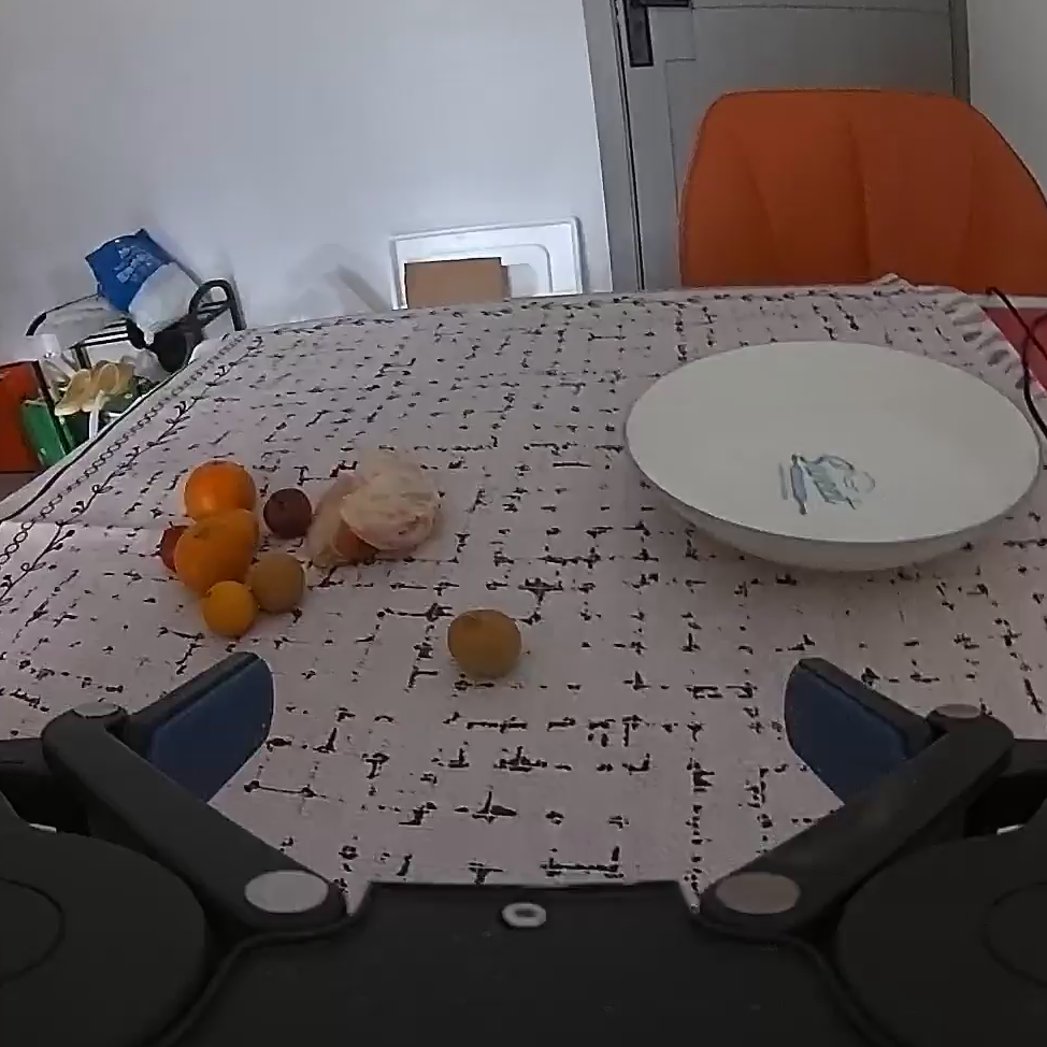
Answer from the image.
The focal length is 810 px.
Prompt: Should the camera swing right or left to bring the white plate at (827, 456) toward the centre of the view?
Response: Right

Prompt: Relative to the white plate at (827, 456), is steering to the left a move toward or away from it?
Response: Away from

